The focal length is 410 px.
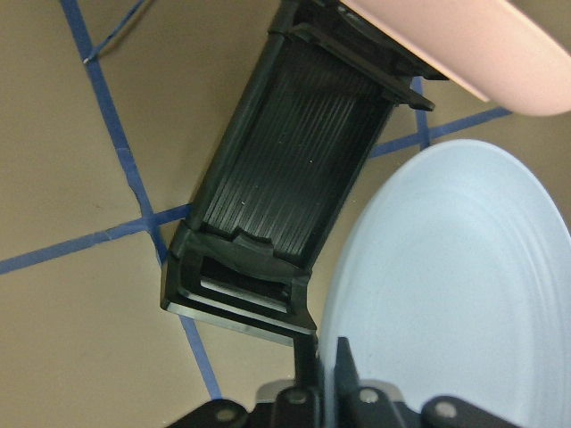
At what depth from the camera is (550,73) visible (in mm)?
201

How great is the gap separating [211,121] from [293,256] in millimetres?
128

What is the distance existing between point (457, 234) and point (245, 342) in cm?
23.7

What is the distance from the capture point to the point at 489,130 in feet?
1.28

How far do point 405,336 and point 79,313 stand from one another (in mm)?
256

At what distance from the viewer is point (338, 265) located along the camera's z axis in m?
0.16

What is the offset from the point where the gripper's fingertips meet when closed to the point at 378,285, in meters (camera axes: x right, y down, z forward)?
(0.028, -0.026, 0.024)

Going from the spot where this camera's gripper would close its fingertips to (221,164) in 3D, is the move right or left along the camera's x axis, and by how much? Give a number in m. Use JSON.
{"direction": "left", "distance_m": 0.062}

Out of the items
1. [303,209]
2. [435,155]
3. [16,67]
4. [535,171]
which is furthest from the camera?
[535,171]

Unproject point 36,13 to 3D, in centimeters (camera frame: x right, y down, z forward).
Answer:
(-16.3, -13.1, 26.7)

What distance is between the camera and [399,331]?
190 mm

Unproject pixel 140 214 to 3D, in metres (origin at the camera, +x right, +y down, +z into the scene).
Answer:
(-0.113, -0.001, 0.318)

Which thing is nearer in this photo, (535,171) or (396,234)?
(396,234)

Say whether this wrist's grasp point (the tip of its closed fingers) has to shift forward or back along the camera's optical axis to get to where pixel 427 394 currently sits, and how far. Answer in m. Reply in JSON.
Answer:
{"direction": "forward", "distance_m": 0.037}

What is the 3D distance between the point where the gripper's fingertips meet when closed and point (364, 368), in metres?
0.03

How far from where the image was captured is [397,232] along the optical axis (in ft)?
0.61

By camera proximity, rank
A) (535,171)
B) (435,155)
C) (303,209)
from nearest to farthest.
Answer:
(435,155) < (303,209) < (535,171)

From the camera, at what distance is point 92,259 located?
1.039ft

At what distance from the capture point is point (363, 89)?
32.4 cm

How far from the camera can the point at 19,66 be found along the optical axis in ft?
0.89

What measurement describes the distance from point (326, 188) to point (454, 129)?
138 millimetres

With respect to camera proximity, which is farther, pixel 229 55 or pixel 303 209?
pixel 303 209

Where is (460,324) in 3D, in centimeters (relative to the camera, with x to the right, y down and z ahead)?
(8.5, 5.4, 20.4)

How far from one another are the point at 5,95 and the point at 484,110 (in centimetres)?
38.3

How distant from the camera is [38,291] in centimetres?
31.2

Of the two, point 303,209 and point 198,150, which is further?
point 303,209

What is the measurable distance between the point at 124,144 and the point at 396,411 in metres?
0.26
